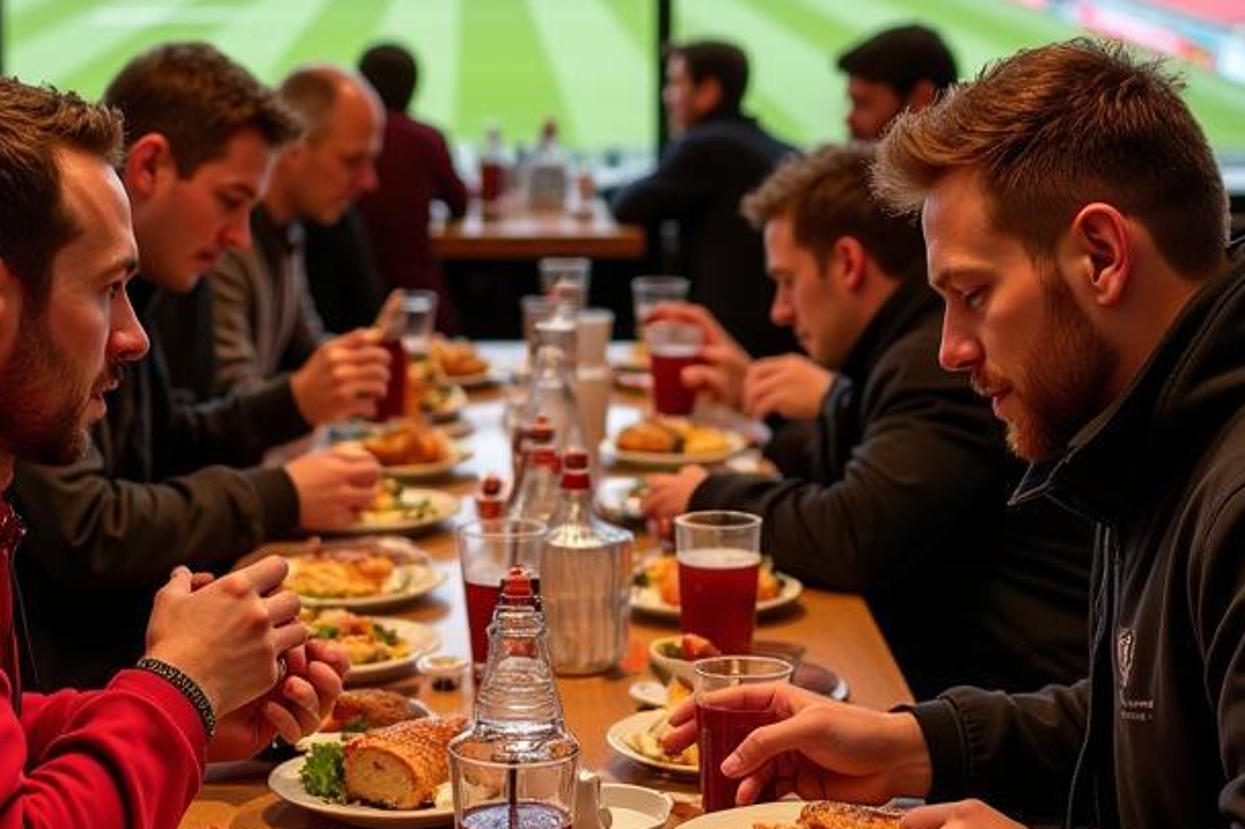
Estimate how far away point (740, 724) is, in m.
2.211
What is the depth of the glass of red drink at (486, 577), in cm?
262.9
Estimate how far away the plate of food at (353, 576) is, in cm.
308.0
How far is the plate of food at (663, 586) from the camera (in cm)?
303.3
